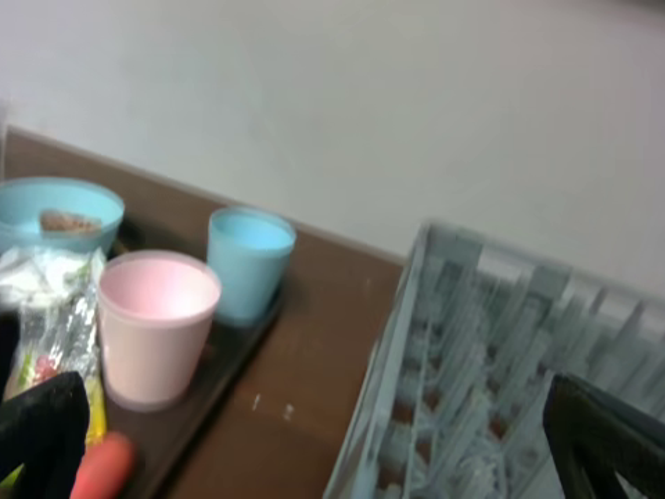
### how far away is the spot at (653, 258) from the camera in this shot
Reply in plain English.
The camera is 0.576 m from the spot at (653, 258).

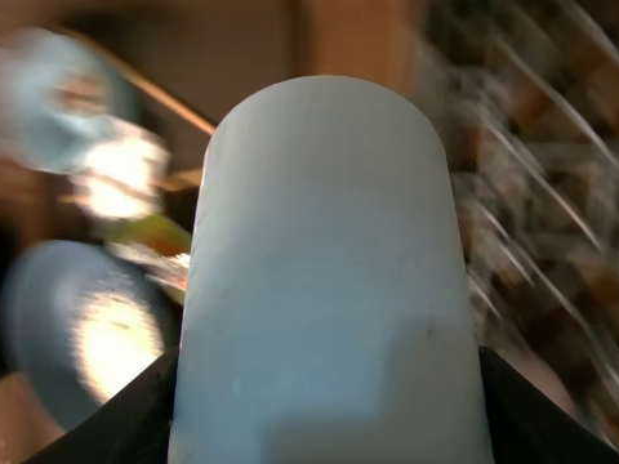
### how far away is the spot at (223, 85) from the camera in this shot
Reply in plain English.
The camera is 0.353 m from the spot at (223, 85).

